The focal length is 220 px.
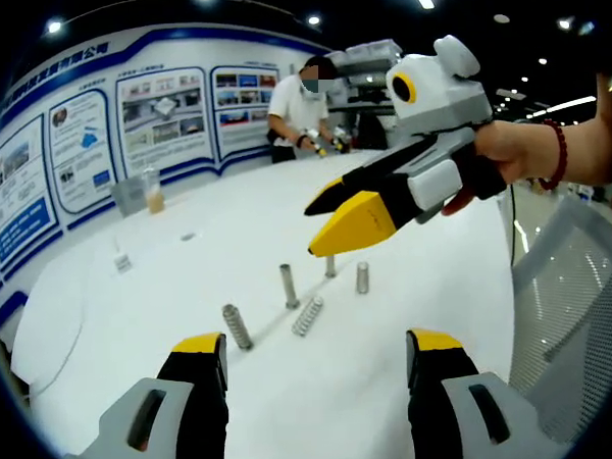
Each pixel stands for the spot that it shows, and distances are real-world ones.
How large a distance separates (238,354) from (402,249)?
0.922ft

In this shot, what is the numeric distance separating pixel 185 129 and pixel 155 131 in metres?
0.316

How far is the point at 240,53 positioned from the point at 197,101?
81.5cm

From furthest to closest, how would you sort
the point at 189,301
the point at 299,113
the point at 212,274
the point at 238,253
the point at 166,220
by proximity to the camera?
the point at 299,113 → the point at 166,220 → the point at 238,253 → the point at 212,274 → the point at 189,301

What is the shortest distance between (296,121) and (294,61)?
1.854 meters

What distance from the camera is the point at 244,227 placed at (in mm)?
466

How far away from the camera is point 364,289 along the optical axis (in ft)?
0.822

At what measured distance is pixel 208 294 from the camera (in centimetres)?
27.4

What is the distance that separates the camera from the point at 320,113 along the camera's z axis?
4.922ft

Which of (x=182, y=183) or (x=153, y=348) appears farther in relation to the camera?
(x=182, y=183)

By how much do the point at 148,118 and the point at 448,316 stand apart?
2318mm

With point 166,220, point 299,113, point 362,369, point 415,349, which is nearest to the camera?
point 415,349

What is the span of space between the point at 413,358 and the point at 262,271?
0.855 feet

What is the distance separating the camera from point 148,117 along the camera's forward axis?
1404 mm

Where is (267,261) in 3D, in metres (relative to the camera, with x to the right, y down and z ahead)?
(-0.061, 0.051, 0.338)

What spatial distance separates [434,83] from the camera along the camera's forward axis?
10.1 cm

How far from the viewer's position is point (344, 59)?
198.2 centimetres

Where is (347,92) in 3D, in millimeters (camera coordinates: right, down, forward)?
(500, -1713, 2274)

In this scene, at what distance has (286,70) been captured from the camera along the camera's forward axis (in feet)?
7.649

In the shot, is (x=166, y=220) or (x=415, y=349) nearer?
(x=415, y=349)

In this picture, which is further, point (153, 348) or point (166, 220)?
point (166, 220)

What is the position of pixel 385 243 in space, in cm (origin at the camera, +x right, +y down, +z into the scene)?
(13.4, 2.3, 35.0)

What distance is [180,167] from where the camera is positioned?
72.09 inches
